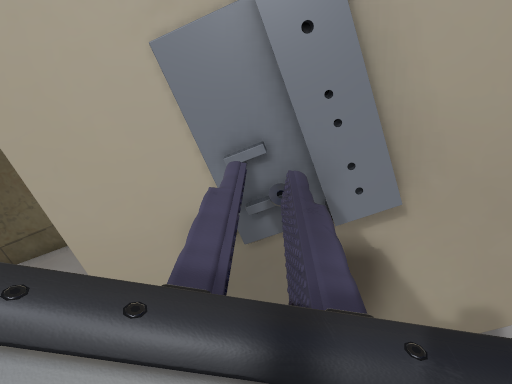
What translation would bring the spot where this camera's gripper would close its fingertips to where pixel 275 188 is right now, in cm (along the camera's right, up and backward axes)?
(0.9, -0.2, -4.1)

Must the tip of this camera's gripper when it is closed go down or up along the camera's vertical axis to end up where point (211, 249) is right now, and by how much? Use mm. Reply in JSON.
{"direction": "down", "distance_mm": 23}

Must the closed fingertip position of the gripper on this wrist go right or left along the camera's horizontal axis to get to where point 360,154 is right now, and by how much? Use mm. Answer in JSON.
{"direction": "right", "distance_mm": 64}

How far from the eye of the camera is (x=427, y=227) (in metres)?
0.266

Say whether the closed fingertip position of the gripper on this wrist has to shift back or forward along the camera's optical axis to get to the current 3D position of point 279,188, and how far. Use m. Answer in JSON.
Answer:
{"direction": "forward", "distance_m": 0.041}

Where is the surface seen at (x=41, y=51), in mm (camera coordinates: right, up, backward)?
(-142, 93, -228)

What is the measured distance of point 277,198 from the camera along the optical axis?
0.246m

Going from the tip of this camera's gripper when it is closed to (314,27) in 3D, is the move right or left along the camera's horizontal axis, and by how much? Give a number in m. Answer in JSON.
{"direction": "right", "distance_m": 0.029}

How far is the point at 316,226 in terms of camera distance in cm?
14.0

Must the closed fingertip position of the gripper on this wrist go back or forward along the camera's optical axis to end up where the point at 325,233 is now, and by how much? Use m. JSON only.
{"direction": "back", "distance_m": 0.072}

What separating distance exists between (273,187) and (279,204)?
0.014 meters

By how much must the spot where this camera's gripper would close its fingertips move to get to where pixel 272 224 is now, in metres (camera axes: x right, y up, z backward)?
(0.008, -0.030, -0.058)

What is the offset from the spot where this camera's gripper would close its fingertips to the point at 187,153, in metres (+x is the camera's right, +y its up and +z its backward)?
(-0.055, 0.024, -0.043)

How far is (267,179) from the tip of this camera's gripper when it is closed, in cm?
4.4

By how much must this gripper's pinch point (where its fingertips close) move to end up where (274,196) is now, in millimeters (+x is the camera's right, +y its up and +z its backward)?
(8, -8, -38)

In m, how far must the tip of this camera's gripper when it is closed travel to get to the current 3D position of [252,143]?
0.046

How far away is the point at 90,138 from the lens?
9.81 inches

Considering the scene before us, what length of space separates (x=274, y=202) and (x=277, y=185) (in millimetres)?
14

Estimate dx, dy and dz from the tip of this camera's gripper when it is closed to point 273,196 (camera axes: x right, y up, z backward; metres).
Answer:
(0.008, -0.008, -0.038)
